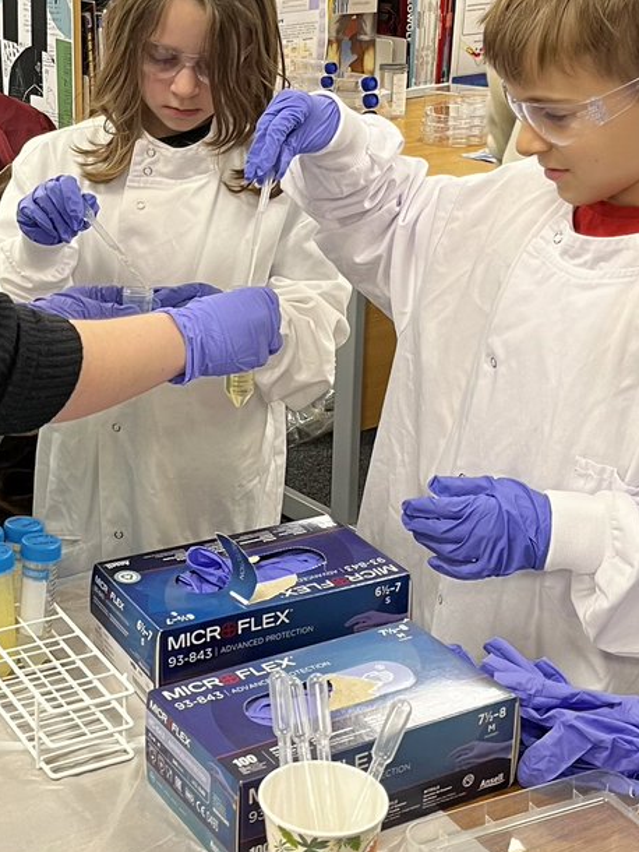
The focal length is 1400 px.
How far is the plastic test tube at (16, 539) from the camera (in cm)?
133.5
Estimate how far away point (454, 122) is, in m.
3.533
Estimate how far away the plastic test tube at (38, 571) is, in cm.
129.1
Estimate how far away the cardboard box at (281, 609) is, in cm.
125.1
